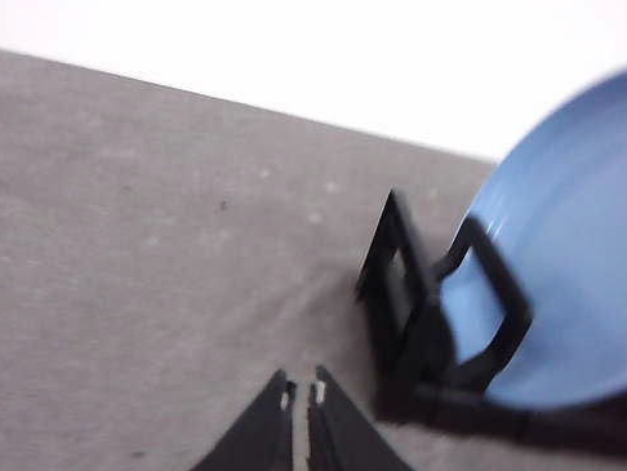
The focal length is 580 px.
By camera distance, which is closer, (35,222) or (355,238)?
(35,222)

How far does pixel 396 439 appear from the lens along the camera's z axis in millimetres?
297

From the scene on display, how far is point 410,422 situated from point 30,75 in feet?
1.802

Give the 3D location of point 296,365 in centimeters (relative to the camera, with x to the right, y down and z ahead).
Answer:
(-1.0, 7.3, 32.5)

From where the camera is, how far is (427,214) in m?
0.561

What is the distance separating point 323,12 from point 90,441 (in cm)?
55.6

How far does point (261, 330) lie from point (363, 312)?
7.7 cm

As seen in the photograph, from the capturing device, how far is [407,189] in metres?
0.606

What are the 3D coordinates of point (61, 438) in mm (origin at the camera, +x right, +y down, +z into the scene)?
(-108, 86, 248)

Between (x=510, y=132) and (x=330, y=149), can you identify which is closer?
(x=330, y=149)

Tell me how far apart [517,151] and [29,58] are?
1.842 feet

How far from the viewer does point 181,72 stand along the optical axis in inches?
27.82

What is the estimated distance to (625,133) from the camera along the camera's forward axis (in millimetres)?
350

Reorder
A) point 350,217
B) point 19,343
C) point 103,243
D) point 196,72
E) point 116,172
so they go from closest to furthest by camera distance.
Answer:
point 19,343 → point 103,243 → point 116,172 → point 350,217 → point 196,72

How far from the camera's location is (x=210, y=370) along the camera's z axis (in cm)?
30.4

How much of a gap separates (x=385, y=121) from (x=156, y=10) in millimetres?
298

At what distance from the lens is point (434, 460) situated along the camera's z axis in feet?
0.955

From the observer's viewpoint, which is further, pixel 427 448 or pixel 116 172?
pixel 116 172

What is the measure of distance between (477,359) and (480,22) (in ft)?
1.611

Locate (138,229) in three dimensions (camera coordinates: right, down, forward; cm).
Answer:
(-12.3, -0.5, 41.0)

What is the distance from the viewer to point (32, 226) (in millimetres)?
382

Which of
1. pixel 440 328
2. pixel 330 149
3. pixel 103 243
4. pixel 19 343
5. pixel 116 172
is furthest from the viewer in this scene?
pixel 330 149

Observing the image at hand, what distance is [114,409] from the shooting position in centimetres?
26.7
